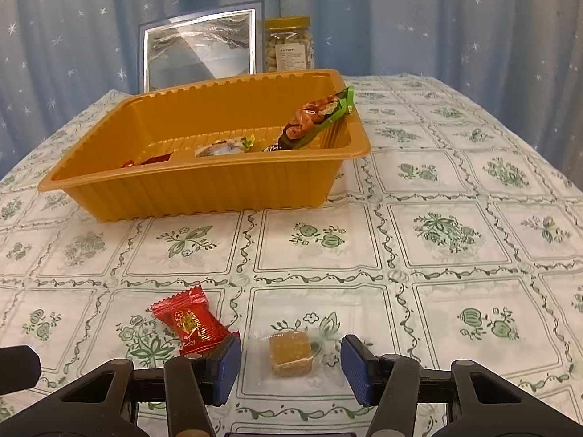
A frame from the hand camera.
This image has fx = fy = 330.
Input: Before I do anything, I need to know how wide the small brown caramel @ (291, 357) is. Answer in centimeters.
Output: 2.1 cm
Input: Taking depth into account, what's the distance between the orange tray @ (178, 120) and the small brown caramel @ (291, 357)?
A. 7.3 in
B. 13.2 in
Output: B.
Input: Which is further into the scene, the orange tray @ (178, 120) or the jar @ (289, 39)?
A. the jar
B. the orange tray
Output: A.
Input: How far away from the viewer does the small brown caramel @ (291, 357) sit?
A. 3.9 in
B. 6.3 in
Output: B.
